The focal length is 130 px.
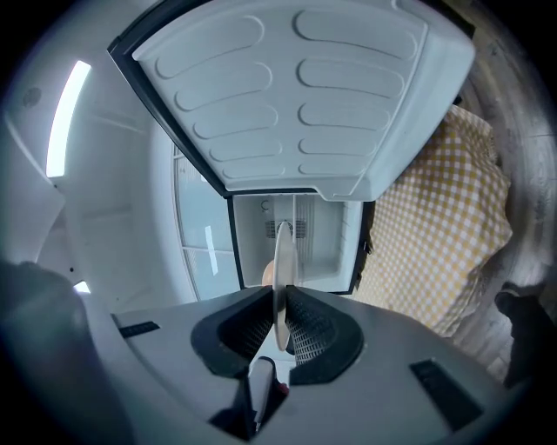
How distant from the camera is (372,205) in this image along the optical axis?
369mm

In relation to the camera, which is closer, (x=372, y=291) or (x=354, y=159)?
(x=354, y=159)

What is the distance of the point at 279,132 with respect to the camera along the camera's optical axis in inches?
7.69

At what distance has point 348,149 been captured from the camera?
0.212 metres

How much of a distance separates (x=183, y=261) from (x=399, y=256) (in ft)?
6.488

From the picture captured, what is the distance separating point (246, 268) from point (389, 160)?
0.552 metres

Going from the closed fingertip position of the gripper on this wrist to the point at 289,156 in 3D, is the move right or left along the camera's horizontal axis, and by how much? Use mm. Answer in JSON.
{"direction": "right", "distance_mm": 28}

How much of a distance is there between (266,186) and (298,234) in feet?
1.193

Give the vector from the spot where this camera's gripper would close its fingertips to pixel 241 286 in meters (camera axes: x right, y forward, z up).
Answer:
(-0.146, 0.391, -0.215)

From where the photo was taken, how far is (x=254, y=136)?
205mm

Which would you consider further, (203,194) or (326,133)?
(203,194)

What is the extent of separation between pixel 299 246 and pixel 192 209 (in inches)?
49.37

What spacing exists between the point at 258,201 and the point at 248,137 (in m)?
0.422

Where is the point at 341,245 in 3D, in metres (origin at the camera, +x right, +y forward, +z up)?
(0.281, 0.551, -0.108)

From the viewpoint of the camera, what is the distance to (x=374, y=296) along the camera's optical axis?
12.76 inches

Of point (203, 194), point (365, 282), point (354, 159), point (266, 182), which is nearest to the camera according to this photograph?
point (354, 159)

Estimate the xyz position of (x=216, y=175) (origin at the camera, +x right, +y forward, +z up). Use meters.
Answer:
(-0.157, 0.302, 0.116)

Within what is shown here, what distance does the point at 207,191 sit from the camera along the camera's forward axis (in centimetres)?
122.9

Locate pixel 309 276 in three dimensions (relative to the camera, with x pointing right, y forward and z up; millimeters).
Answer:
(131, 533, -239)

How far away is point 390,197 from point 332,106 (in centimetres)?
27.1

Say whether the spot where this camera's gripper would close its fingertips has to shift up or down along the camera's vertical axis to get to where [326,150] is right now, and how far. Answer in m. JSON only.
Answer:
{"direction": "up", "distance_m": 0.187}

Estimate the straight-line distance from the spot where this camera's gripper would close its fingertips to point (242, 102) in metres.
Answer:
0.230

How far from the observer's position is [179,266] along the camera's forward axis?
1.470m

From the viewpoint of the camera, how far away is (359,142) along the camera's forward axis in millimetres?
190

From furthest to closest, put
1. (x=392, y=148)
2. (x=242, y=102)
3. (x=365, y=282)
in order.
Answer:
(x=365, y=282)
(x=392, y=148)
(x=242, y=102)

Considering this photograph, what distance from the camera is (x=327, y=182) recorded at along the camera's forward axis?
307 millimetres

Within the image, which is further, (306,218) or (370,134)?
(306,218)
